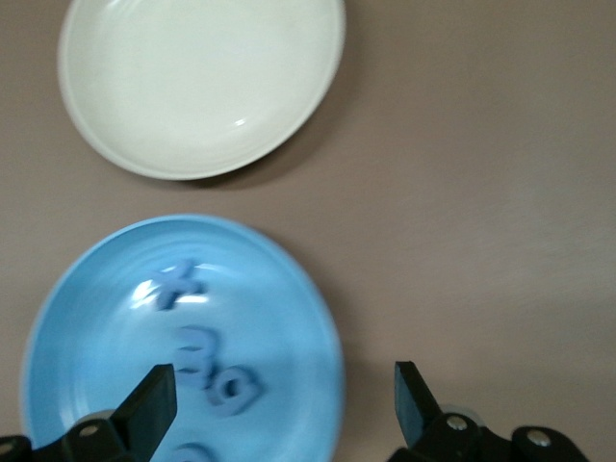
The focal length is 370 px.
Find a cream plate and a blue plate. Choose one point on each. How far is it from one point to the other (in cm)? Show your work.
Cream plate: pixel (187, 89), depth ~ 27.0 cm
Blue plate: pixel (195, 293), depth ~ 23.9 cm
Difference across the image ~ 14.4 cm
Depth difference = 27.0 - 23.9 = 3.1 cm
Distance = sqrt(difference across the image**2 + depth difference**2) = sqrt(14.4**2 + 3.1**2) = 14.7 cm
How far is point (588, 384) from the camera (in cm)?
21.0
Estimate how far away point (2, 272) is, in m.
0.274
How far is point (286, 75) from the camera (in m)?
0.258
